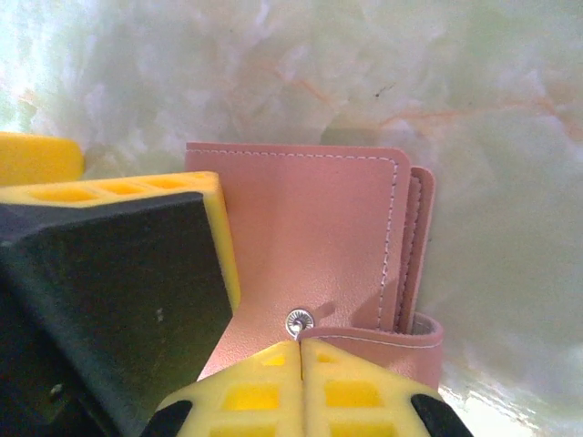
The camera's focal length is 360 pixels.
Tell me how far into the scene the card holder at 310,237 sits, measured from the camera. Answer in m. 0.103 m
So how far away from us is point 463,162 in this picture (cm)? 9.4 cm
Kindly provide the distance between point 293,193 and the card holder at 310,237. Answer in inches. 0.5 in
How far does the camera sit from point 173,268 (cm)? 7.1 cm
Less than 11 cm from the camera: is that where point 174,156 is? No
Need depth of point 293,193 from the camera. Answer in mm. 103 mm
